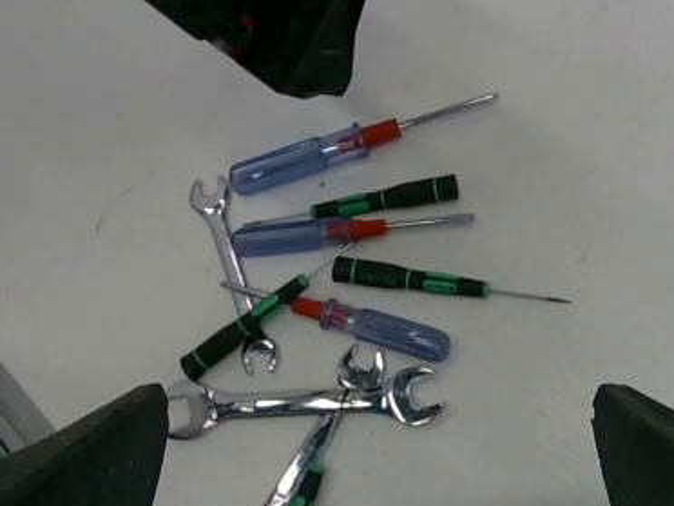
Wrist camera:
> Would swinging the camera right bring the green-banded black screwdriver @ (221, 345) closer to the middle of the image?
no
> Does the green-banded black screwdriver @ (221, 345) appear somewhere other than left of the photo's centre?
no
